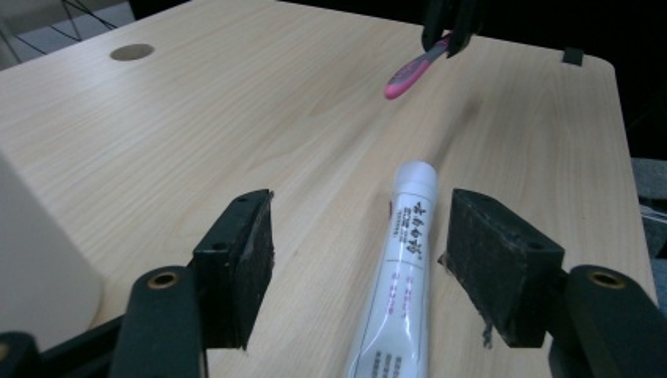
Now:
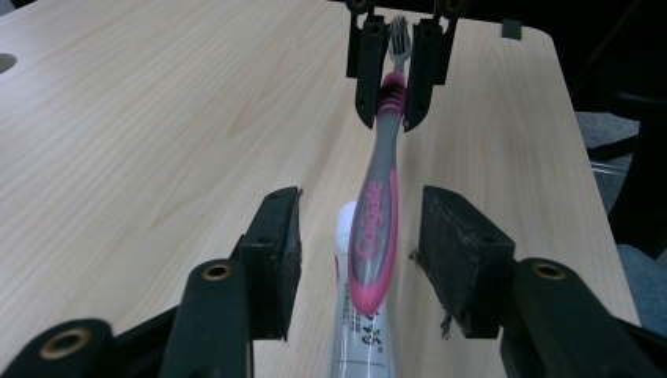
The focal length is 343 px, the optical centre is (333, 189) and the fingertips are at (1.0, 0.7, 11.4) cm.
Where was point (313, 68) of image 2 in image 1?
[385, 73]
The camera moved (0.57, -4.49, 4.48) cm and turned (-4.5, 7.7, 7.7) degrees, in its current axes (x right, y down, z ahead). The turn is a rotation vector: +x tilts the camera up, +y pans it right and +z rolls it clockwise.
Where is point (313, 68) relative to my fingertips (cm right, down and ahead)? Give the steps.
In image 1: (385, 73)
Lens distortion: small
With the camera's turn undone = (385, 73) rotated by (4.5, -7.7, -7.7) degrees = (321, 40)
Parallax in y = 40 − 68 = -28 px
Pixels from centre = 40 − 189 = -149 px
Depth = (focal length × move down − pixels from centre × move ahead) / parallax = (343 × (-4.49) − (-149) × 4.48) / (-28) = (-1540.07 − (-667.52)) / (-28) = -872.55 / (-28) = 31.2 cm
Right of the camera = (x − centre x) × depth / focal length = (313 − 333) × 31.2 / 343 = -1.8 cm
Down from the camera = (y − centre y) × depth / focal length = (68 − 189) × 31.2 / 343 = -11.0 cm
Offset = (right, down, depth) − fingertips = (-1.8, -11.0, 31.2) − (1.0, 0.7, 11.4) = (-2.8, -11.7, 19.8) cm
Between the fingers? no
